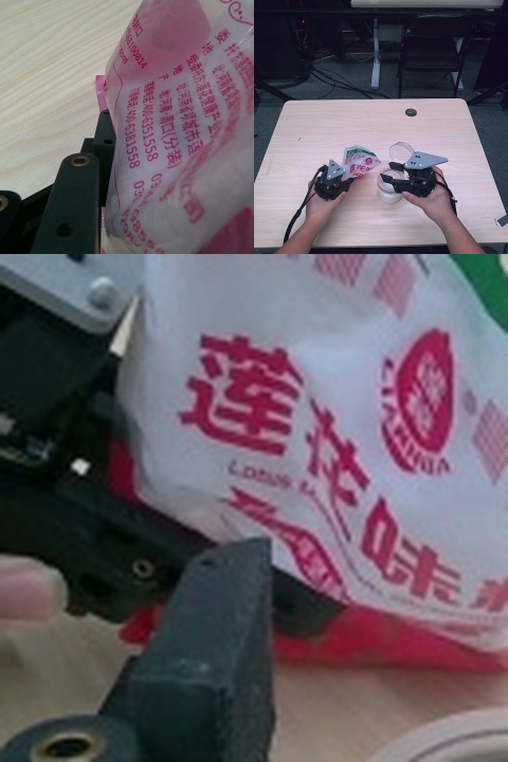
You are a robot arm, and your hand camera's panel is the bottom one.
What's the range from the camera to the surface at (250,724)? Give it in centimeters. 8.3cm
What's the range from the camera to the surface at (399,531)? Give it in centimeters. 19.1cm
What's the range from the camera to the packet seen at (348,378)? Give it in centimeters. 18.1cm
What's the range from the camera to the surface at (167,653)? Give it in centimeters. 7.9cm
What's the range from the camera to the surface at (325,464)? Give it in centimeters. 19.0cm
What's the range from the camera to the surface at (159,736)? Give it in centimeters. 7.4cm
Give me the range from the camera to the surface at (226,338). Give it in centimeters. 18.3cm
